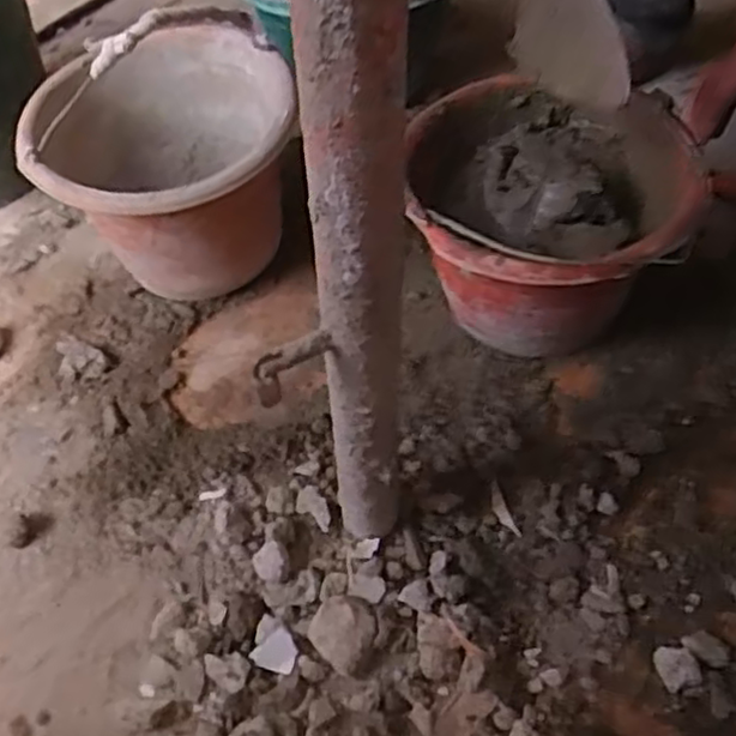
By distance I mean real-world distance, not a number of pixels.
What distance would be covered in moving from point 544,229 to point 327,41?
1.415ft

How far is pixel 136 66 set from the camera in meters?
0.808

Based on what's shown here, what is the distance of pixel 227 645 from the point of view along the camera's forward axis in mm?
592

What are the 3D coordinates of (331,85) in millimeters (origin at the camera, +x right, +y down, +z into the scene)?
(-13, -104, 300)

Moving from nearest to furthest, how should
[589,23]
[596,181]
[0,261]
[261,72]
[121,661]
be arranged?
1. [589,23]
2. [121,661]
3. [596,181]
4. [261,72]
5. [0,261]

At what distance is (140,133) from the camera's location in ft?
2.663

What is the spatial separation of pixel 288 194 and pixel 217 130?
0.349 feet

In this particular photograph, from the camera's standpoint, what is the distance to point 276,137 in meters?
0.668

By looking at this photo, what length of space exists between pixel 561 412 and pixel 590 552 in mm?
122

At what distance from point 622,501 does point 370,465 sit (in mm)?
217

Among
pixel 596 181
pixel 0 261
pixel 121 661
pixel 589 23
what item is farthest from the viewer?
pixel 0 261

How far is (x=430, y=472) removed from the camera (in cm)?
66.4

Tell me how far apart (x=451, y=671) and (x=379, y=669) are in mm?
50

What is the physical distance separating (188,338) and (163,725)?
1.125 feet

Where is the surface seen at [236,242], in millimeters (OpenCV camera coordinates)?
(-119, -113, 741)

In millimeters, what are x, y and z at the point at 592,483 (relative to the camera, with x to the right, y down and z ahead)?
(172, 88, 636)

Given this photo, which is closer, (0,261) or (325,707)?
(325,707)

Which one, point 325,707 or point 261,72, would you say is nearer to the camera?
point 325,707

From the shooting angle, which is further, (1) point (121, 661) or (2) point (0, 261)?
(2) point (0, 261)

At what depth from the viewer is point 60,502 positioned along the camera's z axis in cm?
67.7

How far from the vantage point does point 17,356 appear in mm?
777

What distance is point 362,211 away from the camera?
13.86 inches

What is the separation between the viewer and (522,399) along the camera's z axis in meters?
0.696
